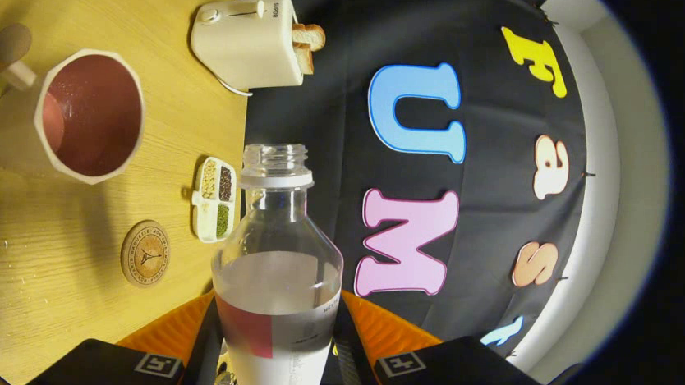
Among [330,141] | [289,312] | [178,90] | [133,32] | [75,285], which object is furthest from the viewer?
[330,141]

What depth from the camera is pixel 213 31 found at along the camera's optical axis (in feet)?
0.962

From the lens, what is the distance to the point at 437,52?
734 mm

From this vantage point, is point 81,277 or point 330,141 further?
point 330,141

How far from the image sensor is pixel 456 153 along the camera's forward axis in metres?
0.745

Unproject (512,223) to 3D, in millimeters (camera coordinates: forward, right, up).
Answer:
(781, 592, -124)

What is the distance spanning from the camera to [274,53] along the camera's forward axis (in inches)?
13.55

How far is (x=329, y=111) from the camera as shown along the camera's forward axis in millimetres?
713

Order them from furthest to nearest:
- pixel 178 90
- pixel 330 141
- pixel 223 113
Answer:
pixel 330 141, pixel 223 113, pixel 178 90

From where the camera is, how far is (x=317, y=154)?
28.13 inches

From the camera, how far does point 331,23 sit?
70.5 centimetres

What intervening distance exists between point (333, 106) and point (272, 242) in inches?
26.77

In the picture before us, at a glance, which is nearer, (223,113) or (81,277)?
(81,277)

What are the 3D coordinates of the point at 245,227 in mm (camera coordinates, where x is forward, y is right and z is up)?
(106, -39, -17)

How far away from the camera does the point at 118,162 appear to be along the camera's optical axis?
9.7 cm

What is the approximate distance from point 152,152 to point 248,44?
223 millimetres

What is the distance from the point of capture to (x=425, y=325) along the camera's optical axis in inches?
30.30

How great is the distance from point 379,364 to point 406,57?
2.850ft

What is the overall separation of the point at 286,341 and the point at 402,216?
2.188 feet

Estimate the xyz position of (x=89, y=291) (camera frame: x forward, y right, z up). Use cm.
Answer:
(13.9, -20.9, -10.6)

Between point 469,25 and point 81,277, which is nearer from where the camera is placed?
point 81,277

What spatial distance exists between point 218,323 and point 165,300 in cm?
21.6

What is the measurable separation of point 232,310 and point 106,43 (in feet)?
1.017
